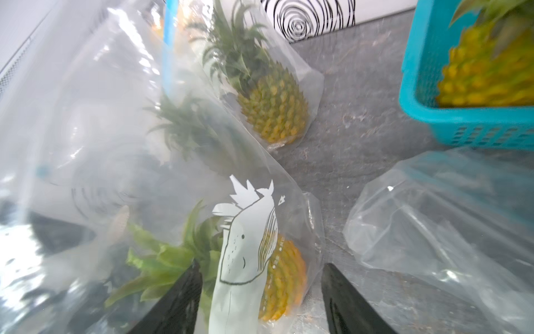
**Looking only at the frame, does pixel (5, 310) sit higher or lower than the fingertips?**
Lower.

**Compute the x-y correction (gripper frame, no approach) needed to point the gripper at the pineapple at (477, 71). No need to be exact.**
19 centimetres to the right / 8 centimetres up.

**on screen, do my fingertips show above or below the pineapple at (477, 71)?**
Below.

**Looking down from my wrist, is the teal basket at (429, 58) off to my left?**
Nope.

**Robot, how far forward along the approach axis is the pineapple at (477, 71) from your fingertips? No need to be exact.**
About 12 centimetres.

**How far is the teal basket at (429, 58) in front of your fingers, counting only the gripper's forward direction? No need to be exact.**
About 18 centimetres.

